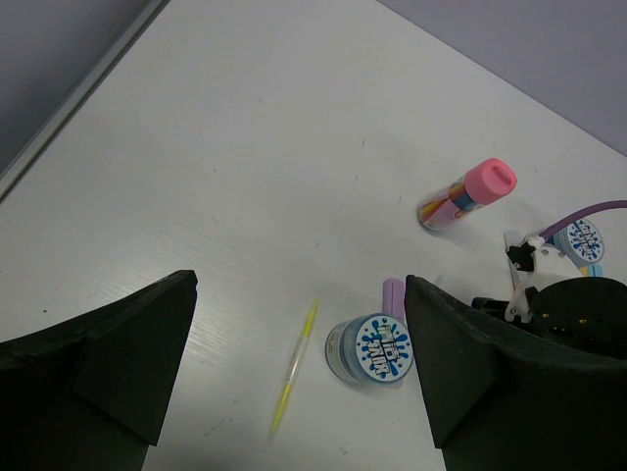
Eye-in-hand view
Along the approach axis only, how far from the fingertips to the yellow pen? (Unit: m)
Approximately 0.076 m.
